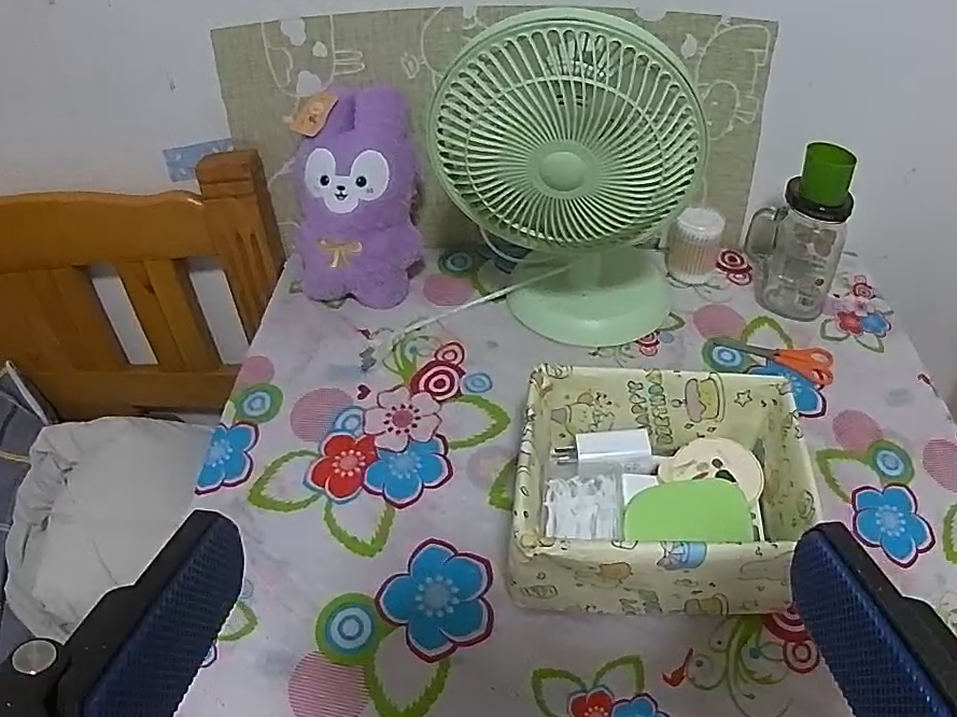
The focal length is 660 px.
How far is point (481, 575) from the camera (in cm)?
46.1
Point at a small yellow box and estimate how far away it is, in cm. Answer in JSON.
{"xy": [657, 593], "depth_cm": 39.7}
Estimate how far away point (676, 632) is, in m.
0.420
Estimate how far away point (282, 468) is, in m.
0.534
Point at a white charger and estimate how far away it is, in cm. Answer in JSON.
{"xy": [614, 450], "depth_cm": 48.1}
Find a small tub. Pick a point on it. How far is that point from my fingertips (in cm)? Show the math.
Where the fingertips would meet: pixel (511, 500), depth ≈ 13.1 cm
Small tub: pixel (697, 245), depth ≈ 69.2 cm
Ahead = object depth − fingertip depth = 69.2 − 13.1 = 56.1 cm
Right of the fingertips ≈ 19.9 cm
Down from the fingertips ≈ -12.3 cm
Straight-line distance = √(ahead² + right² + down²) = √(56.1² + 19.9² + (-12.3)²) = 60.8 cm
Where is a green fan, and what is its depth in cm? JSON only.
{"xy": [567, 168], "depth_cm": 47.8}
